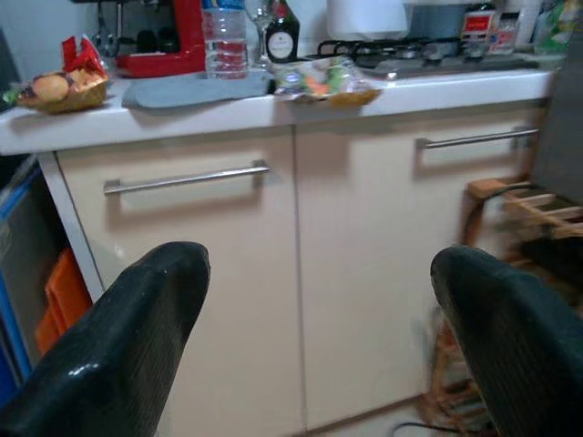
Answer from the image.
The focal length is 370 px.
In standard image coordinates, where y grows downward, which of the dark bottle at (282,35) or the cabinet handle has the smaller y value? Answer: The dark bottle.
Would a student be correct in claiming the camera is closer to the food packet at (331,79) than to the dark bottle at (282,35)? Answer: Yes.
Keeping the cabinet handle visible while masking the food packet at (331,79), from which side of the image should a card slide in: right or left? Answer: Right.
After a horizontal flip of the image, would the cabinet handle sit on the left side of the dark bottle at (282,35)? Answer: No.
